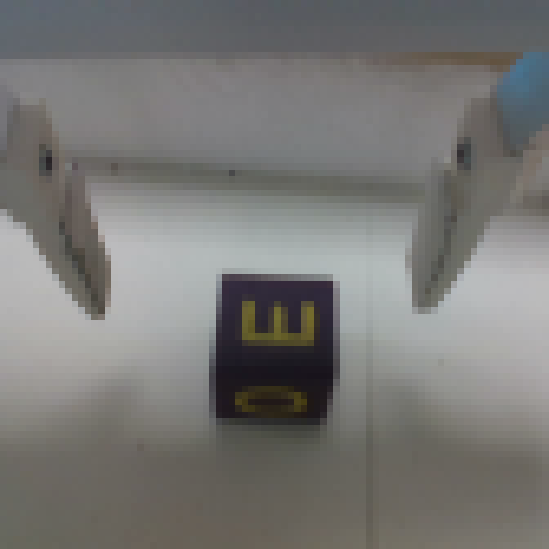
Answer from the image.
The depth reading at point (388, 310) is 24.4 centimetres.
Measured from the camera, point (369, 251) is 25.8 centimetres away.
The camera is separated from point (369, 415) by 22.2 centimetres.
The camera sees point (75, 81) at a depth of 24.0 centimetres.
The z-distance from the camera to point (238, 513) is 20.2 centimetres.
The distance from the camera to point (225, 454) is 21.2 centimetres.
